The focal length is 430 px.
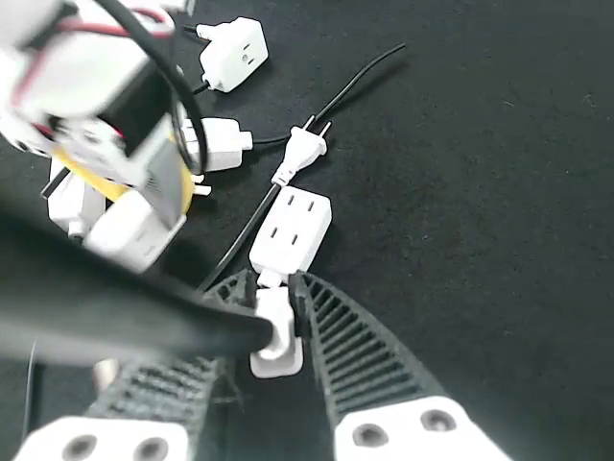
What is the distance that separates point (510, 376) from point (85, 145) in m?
0.203

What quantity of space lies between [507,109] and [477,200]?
0.243 feet

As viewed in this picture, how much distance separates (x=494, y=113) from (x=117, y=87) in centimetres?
22.7

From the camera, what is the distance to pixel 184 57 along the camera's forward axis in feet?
1.105

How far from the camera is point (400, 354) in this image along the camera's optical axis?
9.3cm

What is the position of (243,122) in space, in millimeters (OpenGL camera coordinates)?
(-39, 69, -296)

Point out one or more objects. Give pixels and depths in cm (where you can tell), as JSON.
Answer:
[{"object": "twin socket block", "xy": [293, 228], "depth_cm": 22.8}, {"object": "loose plug", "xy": [302, 148], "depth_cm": 26.5}, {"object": "small white plug", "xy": [273, 340]}]

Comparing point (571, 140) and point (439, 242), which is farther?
point (571, 140)

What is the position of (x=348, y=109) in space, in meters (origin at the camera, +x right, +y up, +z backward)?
(0.032, 0.076, -0.292)

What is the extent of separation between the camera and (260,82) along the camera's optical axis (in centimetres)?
31.4

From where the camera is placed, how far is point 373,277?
0.756 ft

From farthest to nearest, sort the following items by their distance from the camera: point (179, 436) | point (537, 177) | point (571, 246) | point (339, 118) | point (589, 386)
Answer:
point (339, 118) > point (537, 177) > point (571, 246) > point (589, 386) > point (179, 436)

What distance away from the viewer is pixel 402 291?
22.5cm

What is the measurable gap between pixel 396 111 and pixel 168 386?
0.243 meters

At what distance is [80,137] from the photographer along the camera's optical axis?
0.154 meters

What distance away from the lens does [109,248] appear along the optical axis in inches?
7.51

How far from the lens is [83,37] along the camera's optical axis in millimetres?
145

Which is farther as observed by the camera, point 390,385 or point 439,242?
point 439,242
